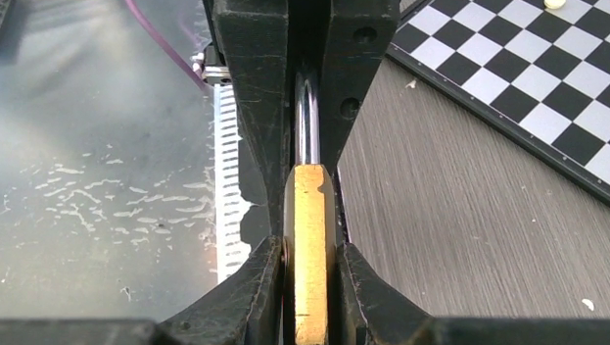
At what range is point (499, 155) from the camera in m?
0.419

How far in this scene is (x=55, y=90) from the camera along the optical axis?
57.6 centimetres

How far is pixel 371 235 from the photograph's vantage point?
40.3 cm

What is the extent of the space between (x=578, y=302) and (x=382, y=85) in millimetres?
291

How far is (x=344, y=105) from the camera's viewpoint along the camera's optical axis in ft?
0.531

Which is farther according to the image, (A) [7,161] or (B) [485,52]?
(A) [7,161]

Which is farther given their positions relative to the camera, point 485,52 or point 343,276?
point 485,52

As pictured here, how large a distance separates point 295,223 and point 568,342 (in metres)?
0.090

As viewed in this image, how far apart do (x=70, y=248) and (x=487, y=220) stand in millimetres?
426

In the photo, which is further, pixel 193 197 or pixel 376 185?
pixel 193 197

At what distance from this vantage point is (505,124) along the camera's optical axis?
1.353 ft

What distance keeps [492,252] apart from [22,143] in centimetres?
55.9

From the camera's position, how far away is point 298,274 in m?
0.114

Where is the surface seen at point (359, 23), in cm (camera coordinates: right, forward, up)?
(1.7, 13.1, 4.5)

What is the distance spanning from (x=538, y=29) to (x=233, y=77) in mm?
436

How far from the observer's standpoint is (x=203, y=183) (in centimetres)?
46.2

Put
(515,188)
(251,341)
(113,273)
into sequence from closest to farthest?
(251,341)
(515,188)
(113,273)

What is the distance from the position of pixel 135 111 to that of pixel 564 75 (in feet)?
1.593

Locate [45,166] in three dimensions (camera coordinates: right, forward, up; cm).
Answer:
(-30.9, 51.4, 0.7)

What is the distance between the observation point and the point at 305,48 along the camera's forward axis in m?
0.154

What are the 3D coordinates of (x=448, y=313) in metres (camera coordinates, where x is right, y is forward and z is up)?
(0.125, 0.356, -0.122)

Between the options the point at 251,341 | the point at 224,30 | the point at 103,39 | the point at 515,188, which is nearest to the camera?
the point at 251,341

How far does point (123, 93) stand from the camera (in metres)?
0.551
